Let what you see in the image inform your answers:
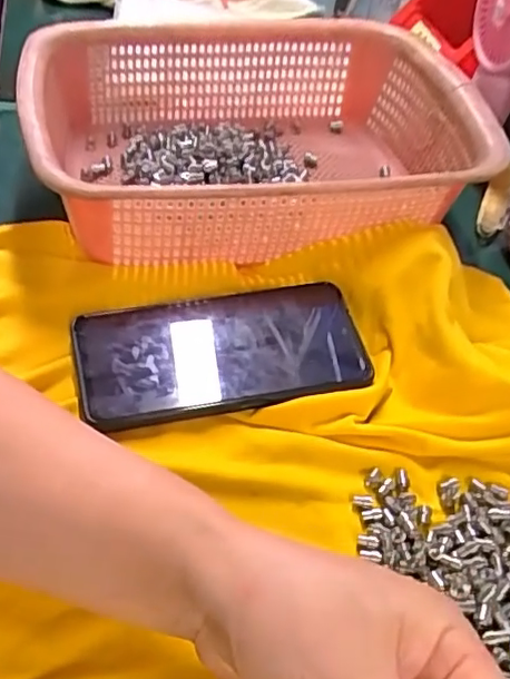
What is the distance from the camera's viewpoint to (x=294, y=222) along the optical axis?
0.40 metres

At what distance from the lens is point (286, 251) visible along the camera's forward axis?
42.1 cm

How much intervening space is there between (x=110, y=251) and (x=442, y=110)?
0.827ft

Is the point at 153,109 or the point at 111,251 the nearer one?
the point at 111,251

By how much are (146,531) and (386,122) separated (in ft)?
1.44

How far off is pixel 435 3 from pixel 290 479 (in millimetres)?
519

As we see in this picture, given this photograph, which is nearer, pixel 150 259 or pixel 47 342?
pixel 47 342

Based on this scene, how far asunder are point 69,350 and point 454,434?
0.22 meters

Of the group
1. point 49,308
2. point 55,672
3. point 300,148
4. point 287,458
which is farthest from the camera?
point 300,148

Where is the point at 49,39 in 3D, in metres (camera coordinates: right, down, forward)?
(-0.145, -0.204, 0.466)

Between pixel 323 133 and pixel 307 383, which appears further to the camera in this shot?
pixel 323 133

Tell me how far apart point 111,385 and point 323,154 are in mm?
292

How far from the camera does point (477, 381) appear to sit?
350 millimetres

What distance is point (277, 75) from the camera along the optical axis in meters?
0.55

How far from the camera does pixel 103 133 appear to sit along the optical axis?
1.704 feet

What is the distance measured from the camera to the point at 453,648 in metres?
0.18

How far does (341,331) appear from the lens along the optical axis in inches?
14.73

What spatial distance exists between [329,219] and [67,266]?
16.5 cm

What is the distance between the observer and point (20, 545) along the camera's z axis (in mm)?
215

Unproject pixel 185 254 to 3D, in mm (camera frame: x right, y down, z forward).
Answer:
(-45, -50, 399)

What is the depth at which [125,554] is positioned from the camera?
0.20m

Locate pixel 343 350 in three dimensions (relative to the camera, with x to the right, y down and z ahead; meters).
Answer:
(0.049, 0.008, 0.366)

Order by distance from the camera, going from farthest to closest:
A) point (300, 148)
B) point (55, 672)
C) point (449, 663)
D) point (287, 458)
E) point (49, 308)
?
point (300, 148) → point (49, 308) → point (287, 458) → point (55, 672) → point (449, 663)
